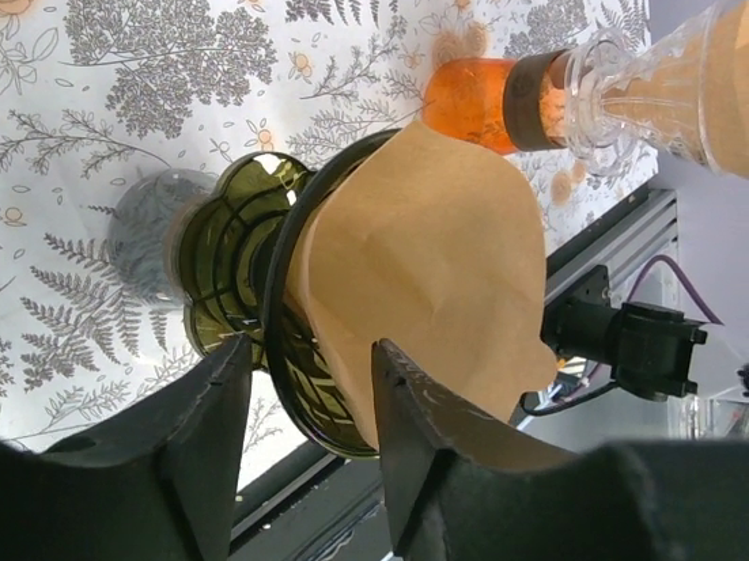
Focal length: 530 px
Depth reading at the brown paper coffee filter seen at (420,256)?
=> Roughly 16.7 cm
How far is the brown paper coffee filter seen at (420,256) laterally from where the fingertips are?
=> Right by 3.5 cm
